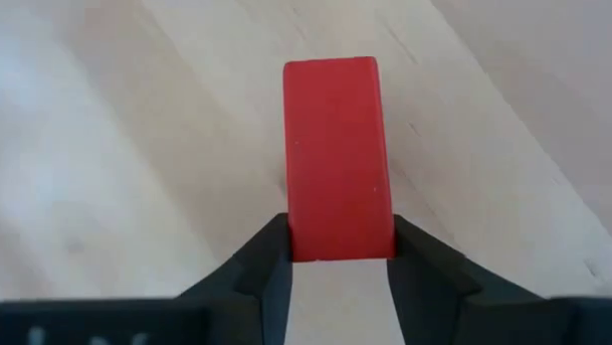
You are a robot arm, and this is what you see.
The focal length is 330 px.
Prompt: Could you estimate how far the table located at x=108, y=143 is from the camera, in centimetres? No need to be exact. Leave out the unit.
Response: 16

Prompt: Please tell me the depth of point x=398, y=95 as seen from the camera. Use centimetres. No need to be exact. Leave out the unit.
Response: 13

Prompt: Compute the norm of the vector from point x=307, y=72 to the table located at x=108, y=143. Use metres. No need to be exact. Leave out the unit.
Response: 0.12

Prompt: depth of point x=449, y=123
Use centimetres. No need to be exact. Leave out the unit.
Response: 13

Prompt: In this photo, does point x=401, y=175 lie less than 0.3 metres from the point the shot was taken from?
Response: yes

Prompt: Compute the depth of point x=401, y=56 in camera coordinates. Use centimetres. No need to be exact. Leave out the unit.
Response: 13

